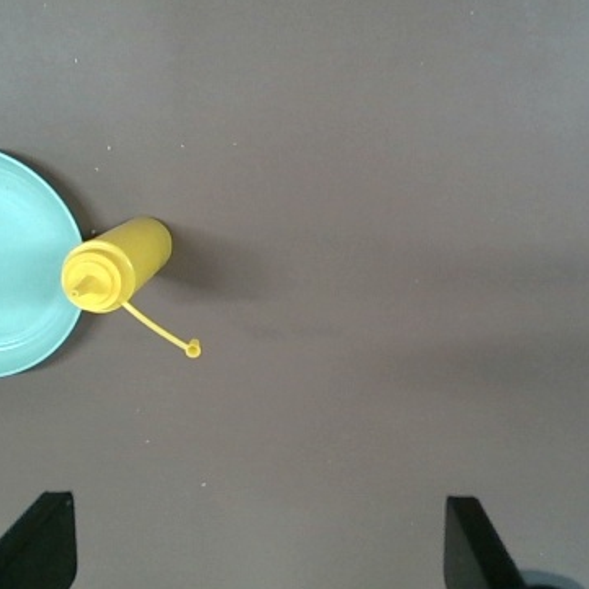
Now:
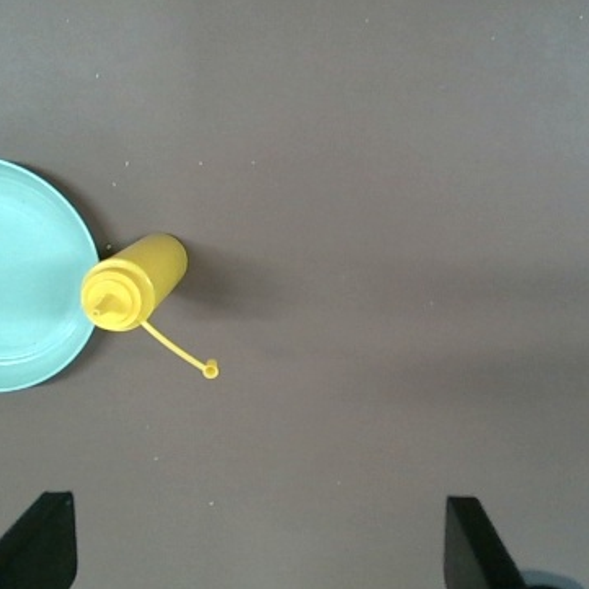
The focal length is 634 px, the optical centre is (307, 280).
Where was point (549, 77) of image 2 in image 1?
[528, 51]
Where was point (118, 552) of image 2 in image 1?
[112, 534]
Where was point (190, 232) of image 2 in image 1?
[174, 215]
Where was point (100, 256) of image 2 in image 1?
[83, 240]
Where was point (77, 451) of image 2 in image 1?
[69, 435]
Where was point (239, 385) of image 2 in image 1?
[225, 366]
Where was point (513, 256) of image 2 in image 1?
[497, 232]
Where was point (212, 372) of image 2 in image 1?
[195, 351]
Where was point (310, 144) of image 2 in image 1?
[291, 124]
